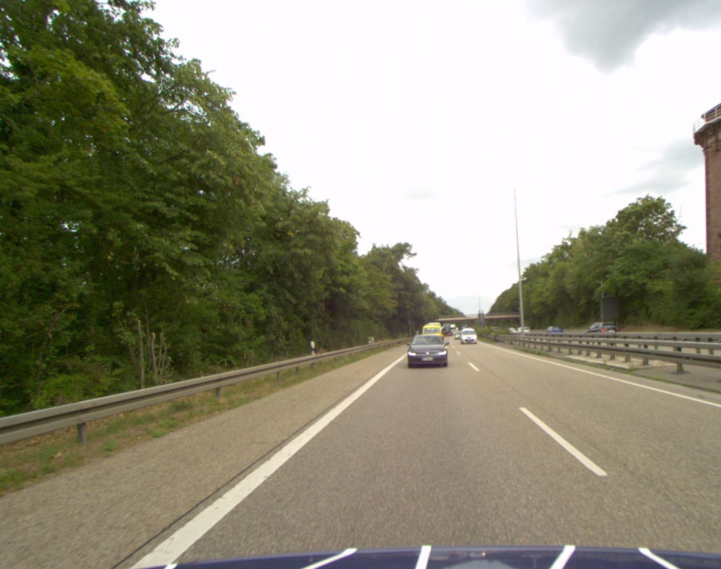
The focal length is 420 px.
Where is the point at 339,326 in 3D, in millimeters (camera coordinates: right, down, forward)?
(-1452, 3515, 34583)

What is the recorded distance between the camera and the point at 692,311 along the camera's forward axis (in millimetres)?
34846

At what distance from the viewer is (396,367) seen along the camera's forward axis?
63.5ft

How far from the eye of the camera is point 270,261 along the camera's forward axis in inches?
891

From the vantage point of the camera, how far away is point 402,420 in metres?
7.77

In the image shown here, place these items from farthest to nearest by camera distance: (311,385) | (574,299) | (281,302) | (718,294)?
(574,299), (718,294), (281,302), (311,385)

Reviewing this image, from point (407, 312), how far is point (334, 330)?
150 ft

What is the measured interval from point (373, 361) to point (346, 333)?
1310 cm

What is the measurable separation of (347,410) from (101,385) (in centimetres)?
585

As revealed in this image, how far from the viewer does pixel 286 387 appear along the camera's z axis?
13.5m

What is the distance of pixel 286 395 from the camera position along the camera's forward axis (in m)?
12.2

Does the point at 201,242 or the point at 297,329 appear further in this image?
the point at 297,329

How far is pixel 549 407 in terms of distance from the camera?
8.16 metres

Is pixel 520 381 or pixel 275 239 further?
pixel 275 239

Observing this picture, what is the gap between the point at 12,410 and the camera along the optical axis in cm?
983

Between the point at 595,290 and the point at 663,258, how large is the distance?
18401 millimetres

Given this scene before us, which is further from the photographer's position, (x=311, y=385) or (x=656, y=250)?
(x=656, y=250)

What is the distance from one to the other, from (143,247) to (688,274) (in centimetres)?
4171

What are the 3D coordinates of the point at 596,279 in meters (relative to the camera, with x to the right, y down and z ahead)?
(32.68, -0.78, 54.51)

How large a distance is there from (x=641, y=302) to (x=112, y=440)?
5426cm

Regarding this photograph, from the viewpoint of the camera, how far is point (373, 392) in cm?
1175

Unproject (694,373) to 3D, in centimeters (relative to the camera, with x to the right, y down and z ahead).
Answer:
(987, 258, 1093)

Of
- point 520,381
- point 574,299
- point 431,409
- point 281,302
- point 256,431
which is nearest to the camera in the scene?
point 256,431
